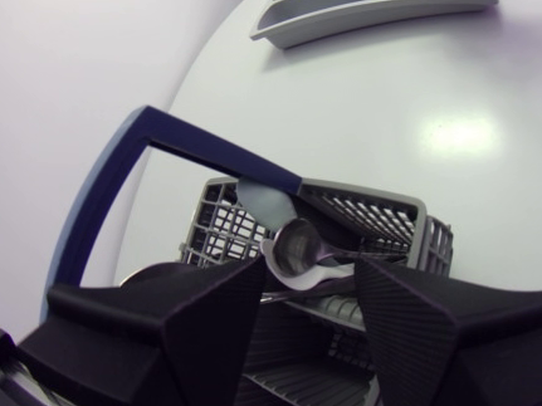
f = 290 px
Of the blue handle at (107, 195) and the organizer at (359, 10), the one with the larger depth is the organizer.
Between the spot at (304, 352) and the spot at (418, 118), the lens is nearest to the spot at (304, 352).
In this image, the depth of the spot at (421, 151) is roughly 22.6 cm.
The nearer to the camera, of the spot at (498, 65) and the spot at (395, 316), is the spot at (395, 316).
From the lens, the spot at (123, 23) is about 52.7 cm away.
